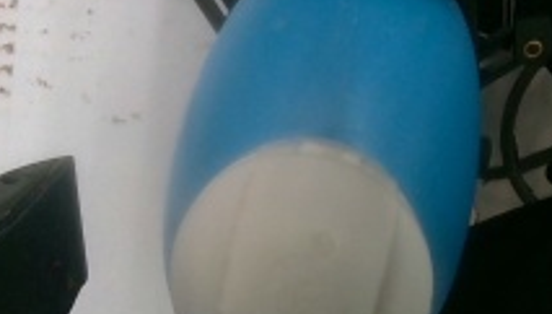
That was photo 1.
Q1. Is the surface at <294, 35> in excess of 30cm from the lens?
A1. No.

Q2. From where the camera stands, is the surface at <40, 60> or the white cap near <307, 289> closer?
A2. white cap near <307, 289>

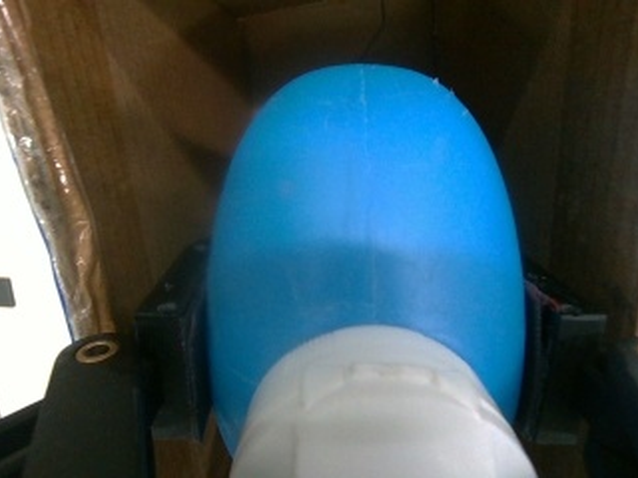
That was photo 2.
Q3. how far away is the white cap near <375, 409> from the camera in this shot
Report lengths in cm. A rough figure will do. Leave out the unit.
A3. 5

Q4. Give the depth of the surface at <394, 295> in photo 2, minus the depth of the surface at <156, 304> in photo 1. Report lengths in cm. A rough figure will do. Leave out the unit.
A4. -24

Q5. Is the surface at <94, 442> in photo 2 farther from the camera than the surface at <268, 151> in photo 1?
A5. No.

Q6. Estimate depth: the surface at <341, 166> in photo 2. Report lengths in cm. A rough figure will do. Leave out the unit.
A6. 7

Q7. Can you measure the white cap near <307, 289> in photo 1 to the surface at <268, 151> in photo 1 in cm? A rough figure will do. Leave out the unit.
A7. 2

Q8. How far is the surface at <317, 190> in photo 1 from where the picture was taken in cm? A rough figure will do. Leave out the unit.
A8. 8

